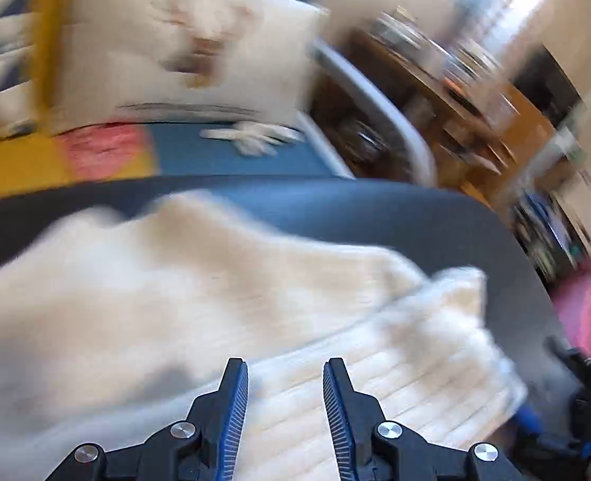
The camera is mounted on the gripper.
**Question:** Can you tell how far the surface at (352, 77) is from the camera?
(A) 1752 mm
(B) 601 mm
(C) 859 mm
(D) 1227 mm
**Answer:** B

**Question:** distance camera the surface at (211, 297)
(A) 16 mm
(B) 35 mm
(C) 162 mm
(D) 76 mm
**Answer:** C

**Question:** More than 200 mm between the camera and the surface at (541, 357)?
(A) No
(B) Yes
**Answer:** B

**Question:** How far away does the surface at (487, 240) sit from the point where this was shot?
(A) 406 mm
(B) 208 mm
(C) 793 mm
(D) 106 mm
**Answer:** A

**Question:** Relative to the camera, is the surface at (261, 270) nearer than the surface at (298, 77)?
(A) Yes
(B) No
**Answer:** A

